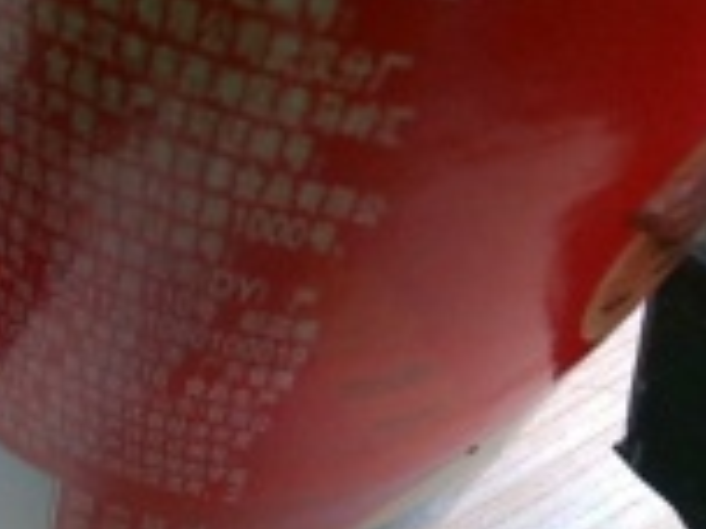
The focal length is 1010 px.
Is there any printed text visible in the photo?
Yes, there is printed text visible in the photo.
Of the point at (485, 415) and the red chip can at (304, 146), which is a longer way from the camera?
The point at (485, 415).
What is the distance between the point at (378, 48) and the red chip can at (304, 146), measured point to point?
0.006 metres.
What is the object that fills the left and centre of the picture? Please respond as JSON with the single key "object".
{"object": "red container with pale printed characters"}
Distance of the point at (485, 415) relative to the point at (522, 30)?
0.030 metres.
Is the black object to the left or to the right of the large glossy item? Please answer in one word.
Right
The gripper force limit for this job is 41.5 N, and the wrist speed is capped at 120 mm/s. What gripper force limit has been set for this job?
41.5 N
